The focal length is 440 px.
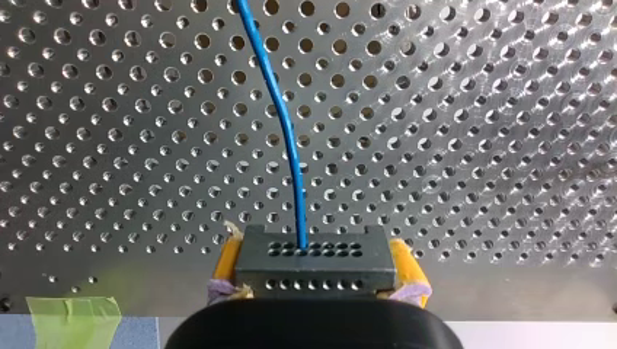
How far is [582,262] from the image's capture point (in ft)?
1.114

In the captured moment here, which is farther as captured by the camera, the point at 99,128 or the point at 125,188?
the point at 125,188

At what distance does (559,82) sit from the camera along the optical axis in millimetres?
271

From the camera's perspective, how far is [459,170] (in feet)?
0.982

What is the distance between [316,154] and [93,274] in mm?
195

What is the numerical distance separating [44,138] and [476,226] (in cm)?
30.1

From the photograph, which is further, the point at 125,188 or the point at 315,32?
the point at 125,188

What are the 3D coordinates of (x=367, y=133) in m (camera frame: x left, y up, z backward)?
(-0.037, 0.035, -0.285)

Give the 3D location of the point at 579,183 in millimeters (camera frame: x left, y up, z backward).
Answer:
(-188, 2, -306)

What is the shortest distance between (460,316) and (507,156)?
14.5 cm

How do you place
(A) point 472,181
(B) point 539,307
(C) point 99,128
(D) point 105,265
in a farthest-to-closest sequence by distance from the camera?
(B) point 539,307 → (D) point 105,265 → (A) point 472,181 → (C) point 99,128

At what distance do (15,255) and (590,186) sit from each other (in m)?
0.418

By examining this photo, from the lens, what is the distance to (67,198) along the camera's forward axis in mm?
304

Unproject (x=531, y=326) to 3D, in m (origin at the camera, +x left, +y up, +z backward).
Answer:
(-0.189, -0.119, -0.375)

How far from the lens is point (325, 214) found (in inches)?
12.38

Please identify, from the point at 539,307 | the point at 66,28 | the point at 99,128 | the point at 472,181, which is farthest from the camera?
the point at 539,307

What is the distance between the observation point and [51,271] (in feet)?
1.096

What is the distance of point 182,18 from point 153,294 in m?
0.212

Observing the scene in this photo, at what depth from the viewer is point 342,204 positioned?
314 millimetres

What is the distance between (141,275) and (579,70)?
0.333 metres

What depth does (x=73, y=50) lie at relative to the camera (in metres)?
0.257

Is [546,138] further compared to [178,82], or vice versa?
[546,138]

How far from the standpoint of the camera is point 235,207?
1.017 feet
